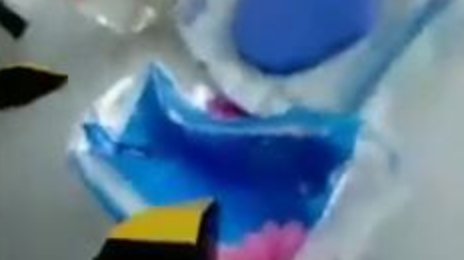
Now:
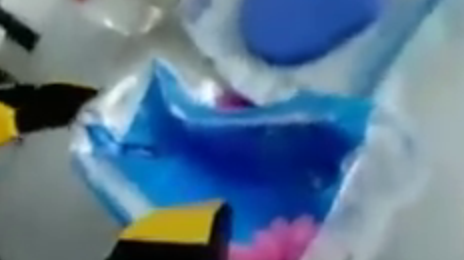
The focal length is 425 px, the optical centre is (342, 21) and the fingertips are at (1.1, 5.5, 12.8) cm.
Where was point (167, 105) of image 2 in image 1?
[163, 108]
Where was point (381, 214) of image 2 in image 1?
[366, 224]
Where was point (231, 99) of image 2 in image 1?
[223, 104]
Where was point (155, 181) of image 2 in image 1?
[149, 180]
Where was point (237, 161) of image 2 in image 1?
[232, 166]
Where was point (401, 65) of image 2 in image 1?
[388, 82]
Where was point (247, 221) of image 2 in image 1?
[237, 223]
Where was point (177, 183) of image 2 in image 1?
[171, 183]
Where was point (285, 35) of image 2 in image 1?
[277, 43]
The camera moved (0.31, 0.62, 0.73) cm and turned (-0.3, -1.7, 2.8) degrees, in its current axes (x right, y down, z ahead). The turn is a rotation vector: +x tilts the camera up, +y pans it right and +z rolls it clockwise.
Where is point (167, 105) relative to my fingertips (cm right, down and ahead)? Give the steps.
In image 1: (163, 108)
Lens distortion: noticeable, but triangulation still works here
Corrected for the turn = (163, 108) rotated by (0.3, 1.7, -2.8) degrees = (182, 113)
Parallax in x = 182 − 167 = 15 px
Pixels from centre = 182 − 342 = -160 px
Depth = (focal length × move right − pixels from centre × move ahead) / parallax = (425 × 0.31 − (-160) × 0.73) / 15 = (131.75 − (-116.8)) / 15 = 248.55 / 15 = 16.6 cm
Right of the camera ≈ -7.4 cm
Down from the camera ≈ 3.5 cm
Offset = (right, down, depth) − fingertips = (-7.4, 3.5, 16.6) − (1.1, 5.5, 12.8) = (-8.5, -2.0, 3.8) cm
Between the fingers? no
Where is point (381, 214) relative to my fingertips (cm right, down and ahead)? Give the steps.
In image 1: (366, 224)
Lens distortion: too large to triangulate
Depth ≈ 11.6 cm
Right of the camera ≈ 1.1 cm
Down from the camera ≈ 5.7 cm
Offset = (right, down, depth) − fingertips = (1.1, 5.7, 11.6) − (1.1, 5.5, 12.8) = (0.0, 0.2, -1.2) cm
Between the fingers? yes
